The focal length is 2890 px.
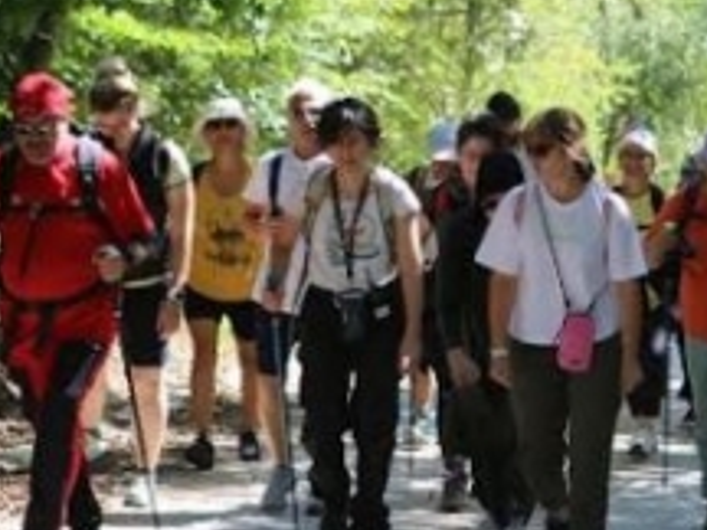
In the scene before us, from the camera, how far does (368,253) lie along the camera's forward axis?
11.5 m

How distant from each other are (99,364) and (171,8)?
7.30 m

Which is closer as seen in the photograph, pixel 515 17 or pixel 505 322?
pixel 505 322

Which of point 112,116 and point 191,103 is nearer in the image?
point 112,116

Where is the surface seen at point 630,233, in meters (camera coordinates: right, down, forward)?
(1.05, -0.12, 10.99)

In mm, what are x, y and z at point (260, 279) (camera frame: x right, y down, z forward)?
(-421, 66, 13125)

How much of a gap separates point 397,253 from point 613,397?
1170 mm

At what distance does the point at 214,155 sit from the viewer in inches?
596

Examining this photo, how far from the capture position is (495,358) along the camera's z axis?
1128 cm

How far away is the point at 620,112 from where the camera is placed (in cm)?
4176

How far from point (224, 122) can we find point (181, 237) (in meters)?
2.58

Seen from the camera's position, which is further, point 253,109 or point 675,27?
point 675,27

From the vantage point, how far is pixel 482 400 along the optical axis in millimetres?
11997

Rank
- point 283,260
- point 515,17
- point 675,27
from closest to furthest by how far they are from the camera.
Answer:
point 283,260, point 515,17, point 675,27

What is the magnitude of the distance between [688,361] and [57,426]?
3.36m

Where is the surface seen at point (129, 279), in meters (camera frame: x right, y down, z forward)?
(-0.88, 0.06, 11.50)

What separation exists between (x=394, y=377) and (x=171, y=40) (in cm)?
590

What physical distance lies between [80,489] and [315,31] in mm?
9576

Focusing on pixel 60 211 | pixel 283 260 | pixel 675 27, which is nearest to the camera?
pixel 60 211

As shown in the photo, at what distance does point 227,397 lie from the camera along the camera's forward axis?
744 inches

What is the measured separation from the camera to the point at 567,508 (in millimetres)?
10885

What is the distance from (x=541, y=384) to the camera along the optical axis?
11.0 metres

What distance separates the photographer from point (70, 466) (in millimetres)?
11000
